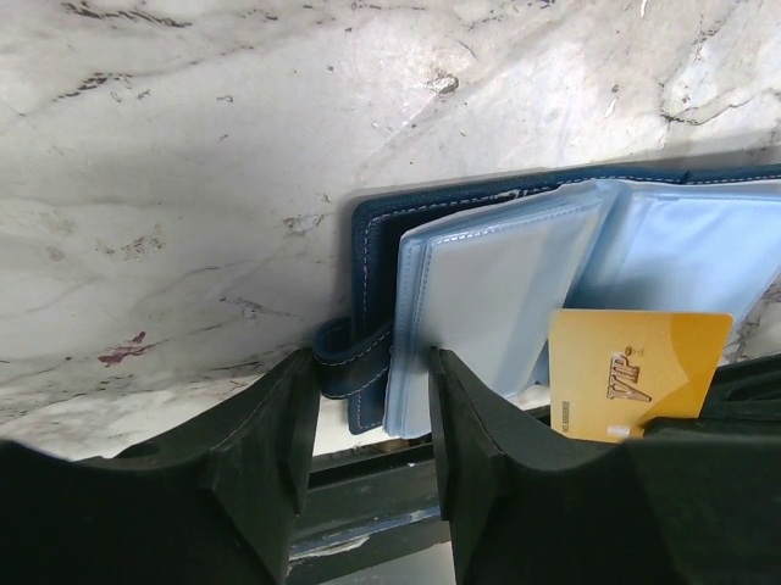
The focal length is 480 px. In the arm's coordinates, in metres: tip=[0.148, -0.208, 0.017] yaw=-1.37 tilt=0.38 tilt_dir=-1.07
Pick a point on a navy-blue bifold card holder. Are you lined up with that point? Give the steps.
Navy-blue bifold card holder: pixel (354, 344)
Spot straight below the gripper: (372, 358)
Gap right in the picture ≈ -0.005 m
Gap up in the picture ≈ 0.008 m
Picture right, in the arm's axes = (cos(yaw), sin(yaw)) = (cos(-1.37), sin(-1.37)) = (0.199, -0.980)
Picture up, in the arm's axes = (-sin(yaw), cos(yaw)) = (0.980, 0.199)
Move = gap right · picture right + gap up · picture up = -0.005 · (0.199, -0.980) + 0.008 · (0.980, 0.199) = (0.007, 0.006) m
New position = tip + move = (0.148, -0.208) + (0.007, 0.006) = (0.155, -0.202) m
Distance to move = √(0.007² + 0.006²) = 0.009 m
Lined up (within 0.02 m)? 0.009 < 0.02, so yes
